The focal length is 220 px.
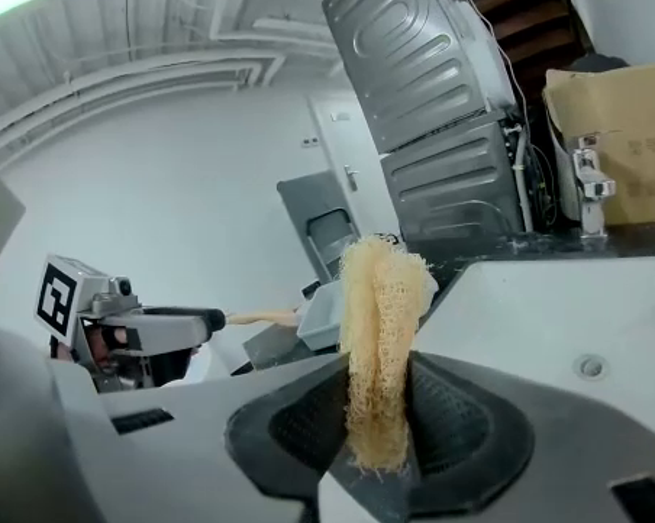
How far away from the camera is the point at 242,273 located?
198.5 cm

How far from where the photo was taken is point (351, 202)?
100.58 inches

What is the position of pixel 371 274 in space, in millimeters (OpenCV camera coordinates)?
(21, 6, 104)

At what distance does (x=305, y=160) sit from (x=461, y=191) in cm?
197.8

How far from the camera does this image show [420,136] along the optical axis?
0.654 metres

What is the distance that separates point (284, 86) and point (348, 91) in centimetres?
92.5

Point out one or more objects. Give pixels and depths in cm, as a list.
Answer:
- scrubber (381, 312): 9.8 cm

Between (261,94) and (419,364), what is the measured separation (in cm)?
273.3

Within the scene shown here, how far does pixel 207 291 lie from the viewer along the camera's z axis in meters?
1.846

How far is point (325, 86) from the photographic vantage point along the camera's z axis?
7.684 ft

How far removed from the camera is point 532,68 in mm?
956

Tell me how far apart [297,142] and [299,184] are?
0.553m

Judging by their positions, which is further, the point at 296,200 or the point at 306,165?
the point at 306,165

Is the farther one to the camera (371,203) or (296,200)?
(371,203)

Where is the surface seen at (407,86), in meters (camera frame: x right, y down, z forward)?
(0.249, -0.614, 0.590)

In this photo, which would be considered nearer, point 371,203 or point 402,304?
point 402,304

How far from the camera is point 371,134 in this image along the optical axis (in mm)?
819

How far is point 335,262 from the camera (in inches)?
87.40
